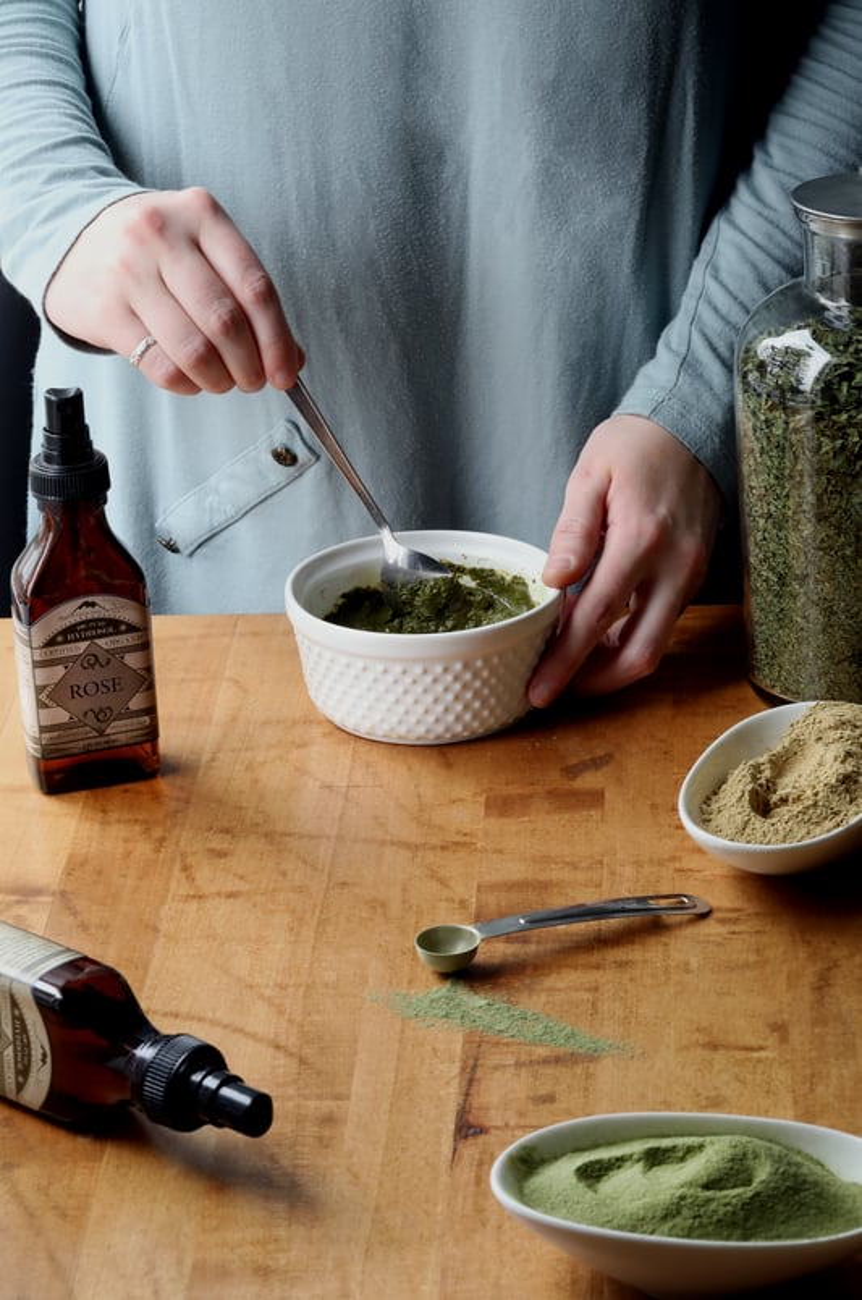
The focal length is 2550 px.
How wide do my fingers need to spread to hold the hobnail textured bowl seen at (418, 663)? (in inches)
approx. 3.9 inches
How wide do my fingers need to spread to hold the black dropper cap seen at (198, 1088)? (in inches)
approx. 1.1 inches
How wide do my fingers need to spread to hold the amber glass dropper bottle seen at (80, 621)? (in inches)
approx. 2.0 inches
what is distance of the amber glass dropper bottle seen at (80, 621) to the camera
(in inches)
approx. 38.7 inches
Which of these two is further from the camera: the hobnail textured bowl seen at (418, 663), the black dropper cap seen at (198, 1088)?
the hobnail textured bowl
